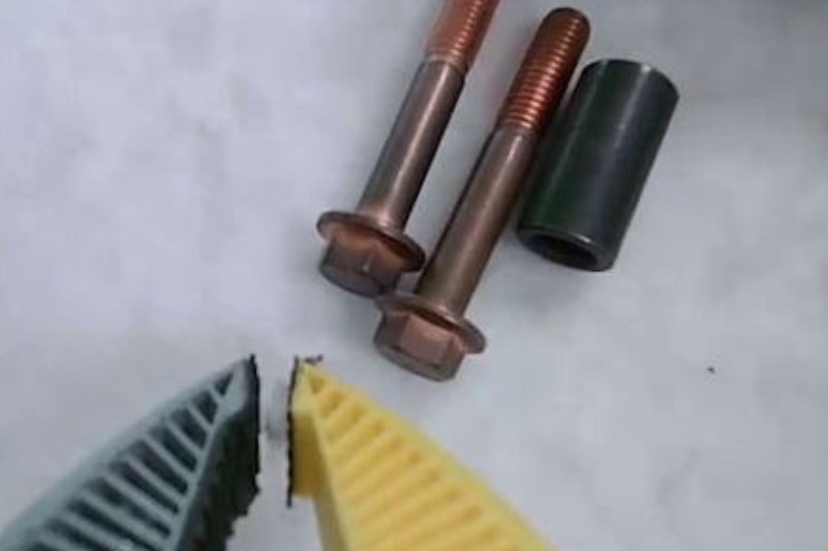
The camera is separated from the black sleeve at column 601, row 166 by 14.5 cm.
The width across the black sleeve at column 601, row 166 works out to 1.9 cm.
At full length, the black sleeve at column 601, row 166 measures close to 3.7 cm.
